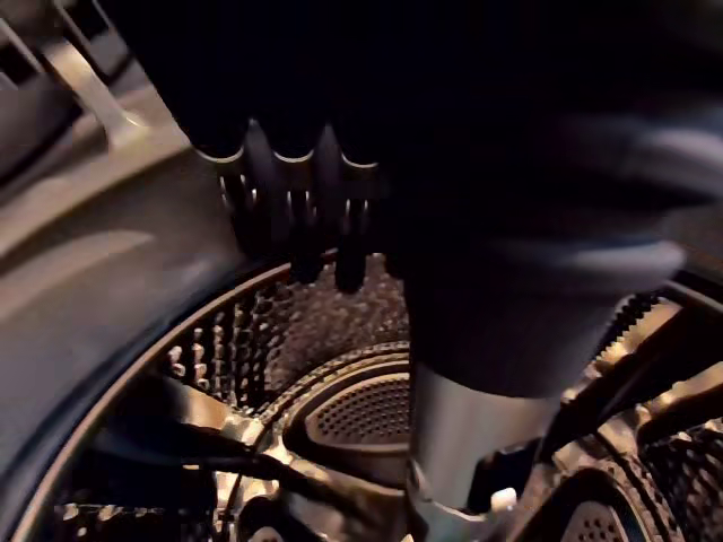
- pixel <264, 176>/pixel <145, 288> farther from lens: pixel <145, 288>
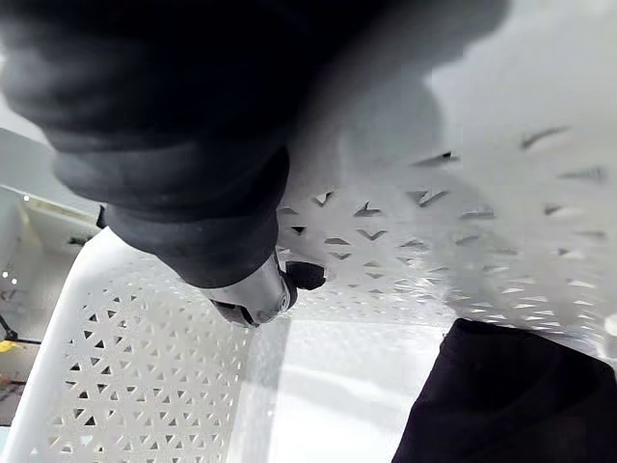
- pixel <257, 392>/pixel <355, 359> farther from lens: pixel <257, 392>
